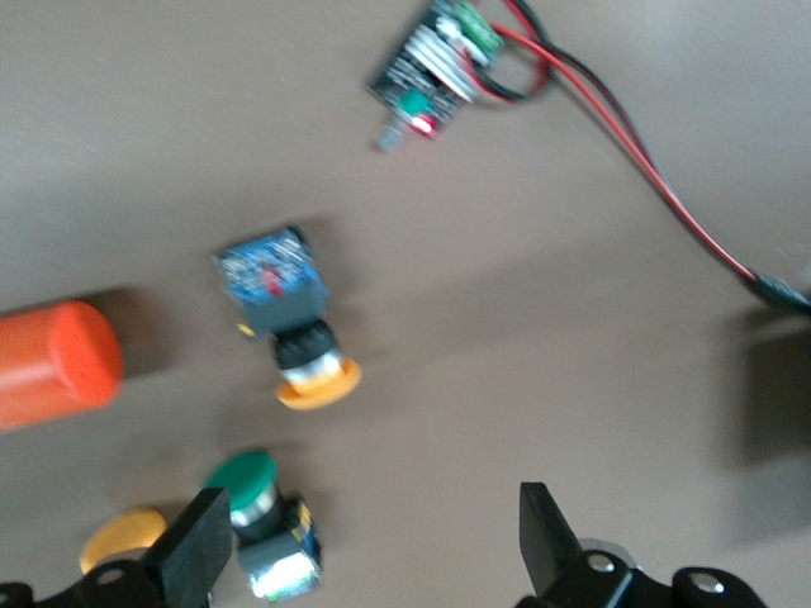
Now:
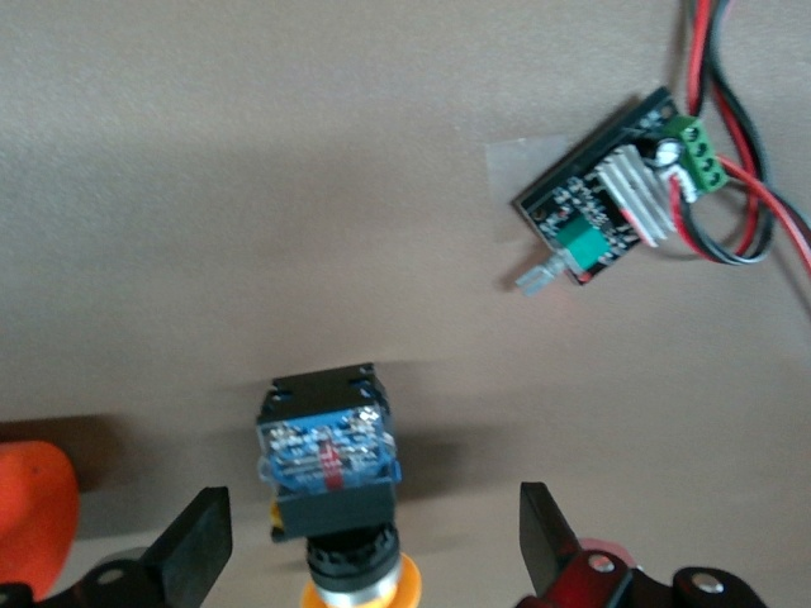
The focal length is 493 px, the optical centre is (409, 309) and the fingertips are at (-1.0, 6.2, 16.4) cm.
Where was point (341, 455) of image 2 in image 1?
[278, 272]
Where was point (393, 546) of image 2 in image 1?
[329, 339]
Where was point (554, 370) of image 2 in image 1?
[428, 208]
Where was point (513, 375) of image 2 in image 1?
[398, 215]
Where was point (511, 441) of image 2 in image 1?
[411, 267]
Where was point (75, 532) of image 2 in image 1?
[123, 369]
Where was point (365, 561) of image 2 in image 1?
[308, 346]
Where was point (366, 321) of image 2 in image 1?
[281, 188]
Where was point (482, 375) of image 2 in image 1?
[375, 218]
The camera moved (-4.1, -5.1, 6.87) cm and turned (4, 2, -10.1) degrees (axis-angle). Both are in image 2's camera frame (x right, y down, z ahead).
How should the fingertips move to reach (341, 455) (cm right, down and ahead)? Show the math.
In image 1: (278, 272)
Lens distortion: small
Corrected for the turn = (278, 272) rotated by (-4, -2, 10.1) degrees = (266, 282)
Disparity in y = 282 - 455 = -173 px
Pixels from centre = 282 - 309 = -27 px
Depth = (focal length * move down - pixels from centre * move ahead) / disparity = (493 * (-5.1) - (-27) * 6.87) / (-173) = (-2514.3 - (-185.49)) / (-173) = -2328.81 / (-173) = 13.5 cm
Right of the camera = (x - centre x) * depth / focal length = (341 - 409) * 13.5 / 493 = -1.9 cm
Down from the camera = (y - centre y) * depth / focal length = (455 - 309) * 13.5 / 493 = 4.0 cm
Offset = (right, down, depth) - fingertips = (-1.9, 4.0, 13.5) - (-1.0, 6.2, 16.4) = (-0.9, -2.2, -2.9) cm
Would closing now pinch that exact spot? no
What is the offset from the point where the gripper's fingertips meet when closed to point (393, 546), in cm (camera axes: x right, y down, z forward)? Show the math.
In image 1: (329, 339)
Lens distortion: small
Corrected for the turn = (329, 339) rotated by (-4, -2, 10.1) degrees = (304, 358)
Disparity in y = 358 - 546 = -188 px
Pixels from centre = 358 - 309 = 49 px
Depth = (focal length * move down - pixels from centre * move ahead) / disparity = (493 * (-5.1) - 49 * 6.87) / (-188) = (-2514.3 - 336.63) / (-188) = -2850.93 / (-188) = 15.2 cm
Right of the camera = (x - centre x) * depth / focal length = (393 - 409) * 15.2 / 493 = -0.5 cm
Down from the camera = (y - centre y) * depth / focal length = (546 - 309) * 15.2 / 493 = 7.3 cm
Offset = (right, down, depth) - fingertips = (-0.5, 7.3, 15.2) - (-1.0, 6.2, 16.4) = (0.5, 1.1, -1.2) cm
Would closing now pinch that exact spot? maybe
